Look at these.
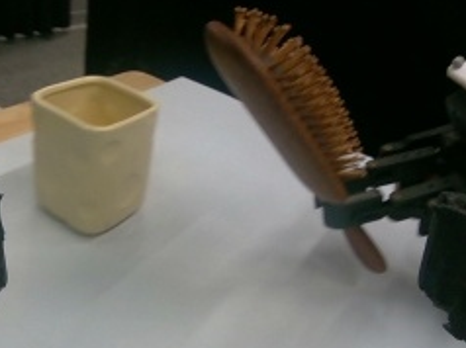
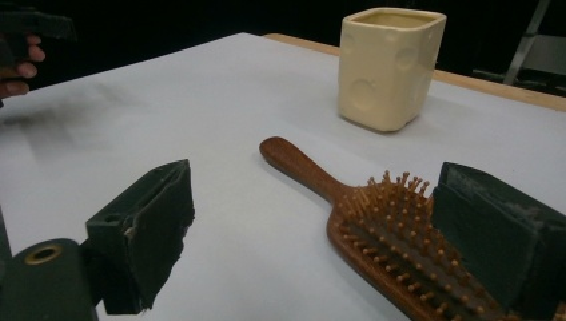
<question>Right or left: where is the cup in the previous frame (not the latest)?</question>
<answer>left</answer>
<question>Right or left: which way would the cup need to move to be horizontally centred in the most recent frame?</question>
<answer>left</answer>
